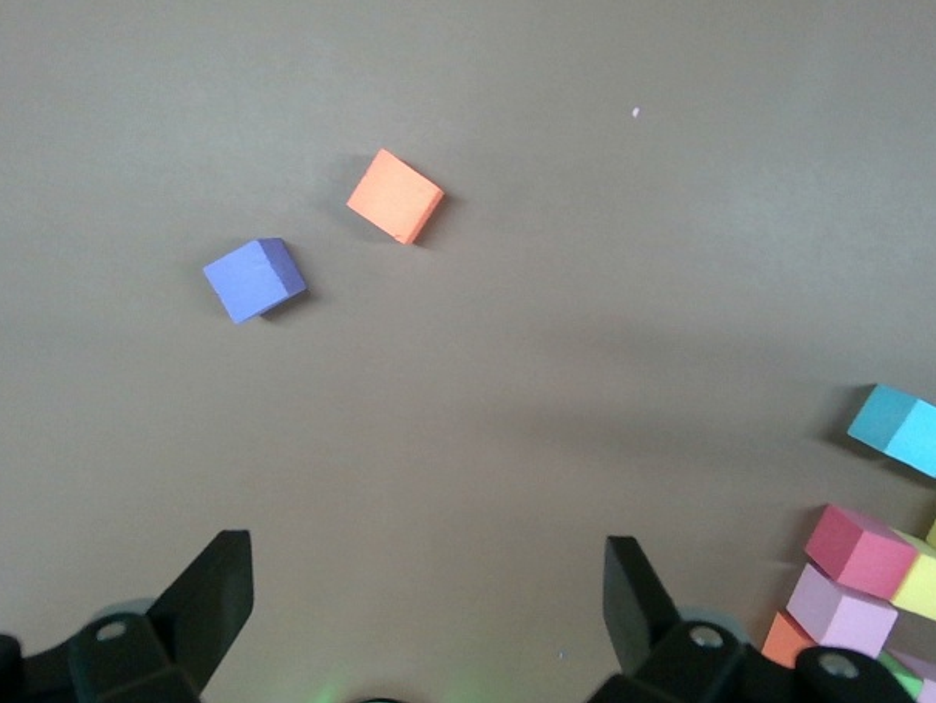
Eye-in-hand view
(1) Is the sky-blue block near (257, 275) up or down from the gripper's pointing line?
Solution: up
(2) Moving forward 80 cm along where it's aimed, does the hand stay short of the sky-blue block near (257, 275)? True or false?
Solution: false
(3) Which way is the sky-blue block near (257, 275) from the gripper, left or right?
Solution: left
